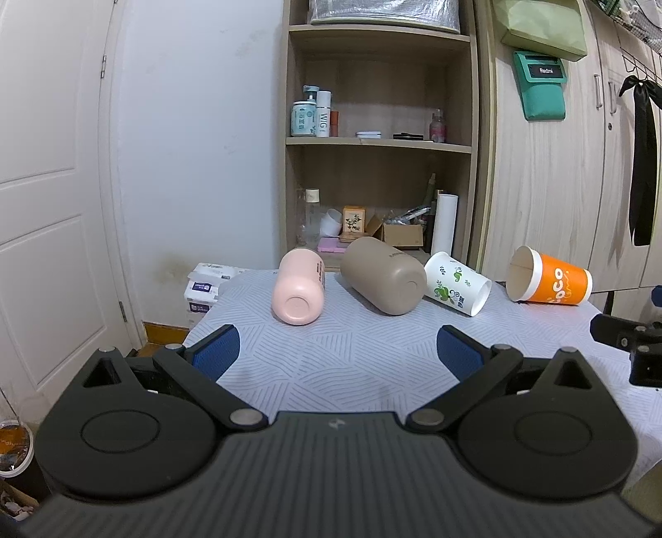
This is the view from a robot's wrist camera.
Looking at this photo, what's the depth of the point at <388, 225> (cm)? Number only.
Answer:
86.3
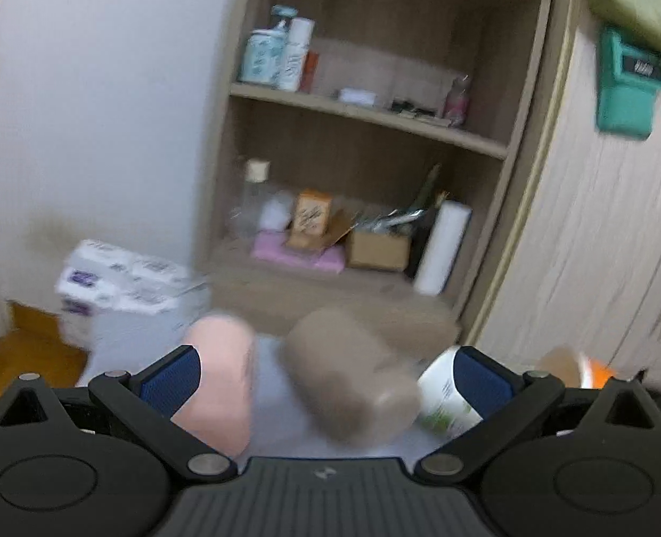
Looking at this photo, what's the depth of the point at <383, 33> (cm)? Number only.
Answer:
74.3
